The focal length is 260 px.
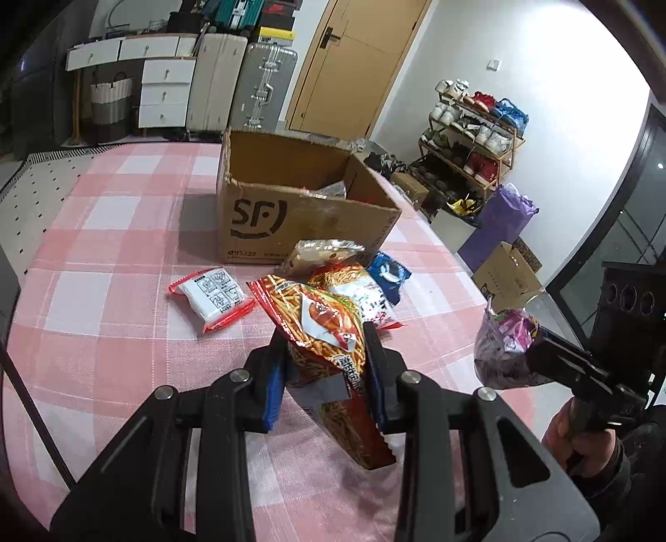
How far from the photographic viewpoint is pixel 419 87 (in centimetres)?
260.5

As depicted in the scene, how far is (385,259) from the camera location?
0.41 m

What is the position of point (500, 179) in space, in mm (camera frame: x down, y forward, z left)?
(-729, 1826, -1540)

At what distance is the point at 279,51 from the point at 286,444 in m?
2.48

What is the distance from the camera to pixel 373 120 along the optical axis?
3.31 metres

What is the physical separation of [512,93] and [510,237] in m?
1.45

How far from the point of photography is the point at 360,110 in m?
3.13

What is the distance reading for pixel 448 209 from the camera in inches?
60.93

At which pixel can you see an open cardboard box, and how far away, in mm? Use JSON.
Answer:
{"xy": [307, 225], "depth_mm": 320}

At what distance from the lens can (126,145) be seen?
47.6 centimetres

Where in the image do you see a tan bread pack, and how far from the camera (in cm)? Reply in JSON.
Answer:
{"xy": [320, 254], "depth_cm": 29.8}

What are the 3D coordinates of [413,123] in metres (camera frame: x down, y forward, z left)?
(-1.743, 2.770, -1.087)

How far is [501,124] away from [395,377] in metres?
2.30

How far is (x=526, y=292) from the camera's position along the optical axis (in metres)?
1.28

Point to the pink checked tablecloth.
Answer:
(103, 250)

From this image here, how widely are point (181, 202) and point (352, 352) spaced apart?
1.410 feet

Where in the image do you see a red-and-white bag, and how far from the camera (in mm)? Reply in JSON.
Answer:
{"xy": [358, 292], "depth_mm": 311}

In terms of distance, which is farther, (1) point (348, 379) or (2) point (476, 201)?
(2) point (476, 201)

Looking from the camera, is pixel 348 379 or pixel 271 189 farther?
pixel 271 189

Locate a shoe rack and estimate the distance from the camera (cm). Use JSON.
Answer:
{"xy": [470, 146], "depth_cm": 185.1}

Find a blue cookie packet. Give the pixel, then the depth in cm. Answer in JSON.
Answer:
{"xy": [389, 275], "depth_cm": 37.8}

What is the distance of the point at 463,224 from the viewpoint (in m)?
1.51

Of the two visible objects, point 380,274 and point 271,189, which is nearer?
point 271,189
